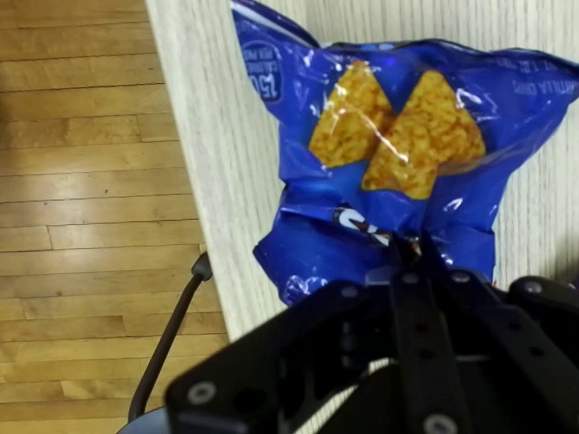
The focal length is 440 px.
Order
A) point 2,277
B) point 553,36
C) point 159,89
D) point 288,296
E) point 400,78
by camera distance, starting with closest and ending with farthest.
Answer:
point 400,78
point 288,296
point 553,36
point 159,89
point 2,277

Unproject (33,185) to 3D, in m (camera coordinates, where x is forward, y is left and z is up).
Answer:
(1.035, 0.562, 0.069)

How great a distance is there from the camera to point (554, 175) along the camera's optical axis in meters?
0.200

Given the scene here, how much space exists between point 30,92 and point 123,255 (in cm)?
39.1

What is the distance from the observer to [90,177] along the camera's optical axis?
3.326ft

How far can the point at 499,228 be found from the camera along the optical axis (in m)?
0.209

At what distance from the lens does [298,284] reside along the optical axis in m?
0.158

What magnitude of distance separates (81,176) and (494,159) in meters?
1.021

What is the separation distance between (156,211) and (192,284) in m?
0.185

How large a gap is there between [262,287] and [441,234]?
10.9cm

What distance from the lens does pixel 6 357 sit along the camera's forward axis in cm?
119.4

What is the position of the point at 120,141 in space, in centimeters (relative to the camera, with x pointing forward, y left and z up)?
(98.0, 35.6, 16.2)

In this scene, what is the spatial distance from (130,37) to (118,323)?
0.666 meters

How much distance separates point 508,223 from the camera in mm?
209

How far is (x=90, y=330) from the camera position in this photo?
1146mm

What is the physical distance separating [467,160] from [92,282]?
1110 mm

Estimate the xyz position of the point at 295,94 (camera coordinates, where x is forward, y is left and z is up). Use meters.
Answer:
(0.142, -0.002, 0.039)

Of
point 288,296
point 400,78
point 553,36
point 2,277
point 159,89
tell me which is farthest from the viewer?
point 2,277

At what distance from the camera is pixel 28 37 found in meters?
0.940

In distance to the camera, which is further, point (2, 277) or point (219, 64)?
point (2, 277)

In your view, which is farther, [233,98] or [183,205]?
[183,205]

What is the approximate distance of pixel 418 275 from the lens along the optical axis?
0.416 feet
